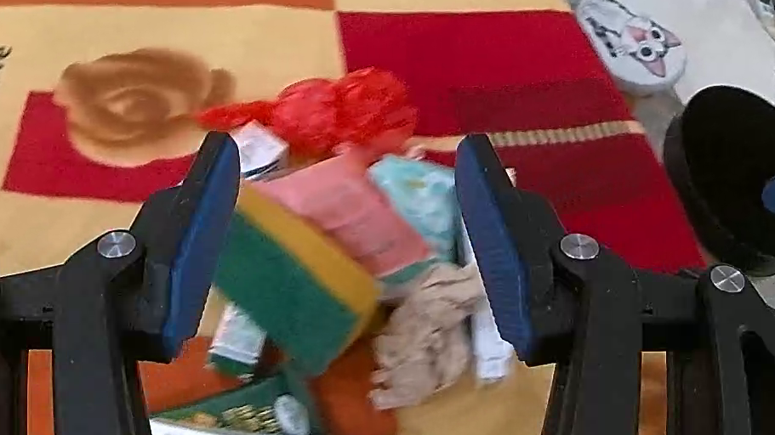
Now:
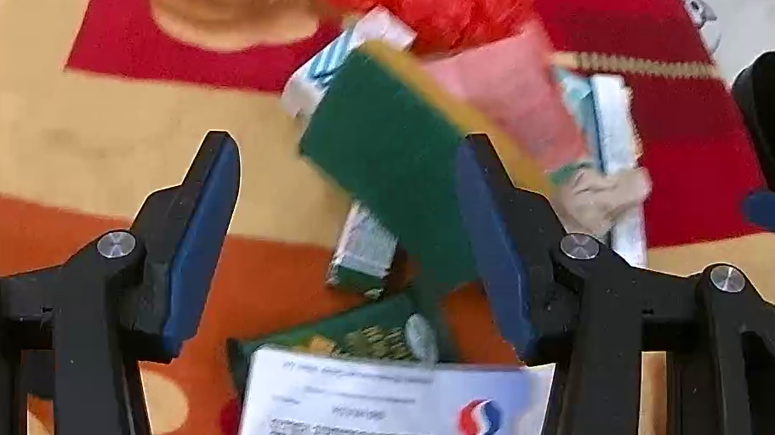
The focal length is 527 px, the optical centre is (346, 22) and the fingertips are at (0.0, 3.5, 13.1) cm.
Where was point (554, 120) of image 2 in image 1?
[392, 224]
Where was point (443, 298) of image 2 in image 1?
[310, 380]
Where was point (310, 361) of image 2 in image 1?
[186, 433]
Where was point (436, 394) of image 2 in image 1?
out of view
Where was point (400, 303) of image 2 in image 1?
[270, 386]
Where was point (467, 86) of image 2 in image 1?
[301, 201]
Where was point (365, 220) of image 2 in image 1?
[237, 316]
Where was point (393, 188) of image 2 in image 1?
[258, 290]
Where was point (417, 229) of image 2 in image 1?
[282, 323]
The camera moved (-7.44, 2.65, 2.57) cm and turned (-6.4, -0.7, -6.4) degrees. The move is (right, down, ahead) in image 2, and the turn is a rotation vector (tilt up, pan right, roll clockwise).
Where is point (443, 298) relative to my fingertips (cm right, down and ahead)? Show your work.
Match in image 1: (310, 380)
Lens distortion: too large to triangulate
Depth by eye ~ 21.4 cm
Right of the camera ~ 4.5 cm
Down from the camera ~ 12.6 cm
Offset = (right, down, depth) - fingertips = (4.5, 12.6, 21.4) - (0.0, 3.5, 13.1) = (4.5, 9.1, 8.3) cm
Between the fingers? no
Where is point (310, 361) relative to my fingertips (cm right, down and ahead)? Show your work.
Match in image 1: (186, 433)
Lens distortion: too large to triangulate
Depth by eye ~ 16.6 cm
Right of the camera ~ -1.3 cm
Down from the camera ~ 12.6 cm
Offset = (right, down, depth) - fingertips = (-1.3, 12.6, 16.6) - (0.0, 3.5, 13.1) = (-1.3, 9.1, 3.5) cm
Between the fingers? no
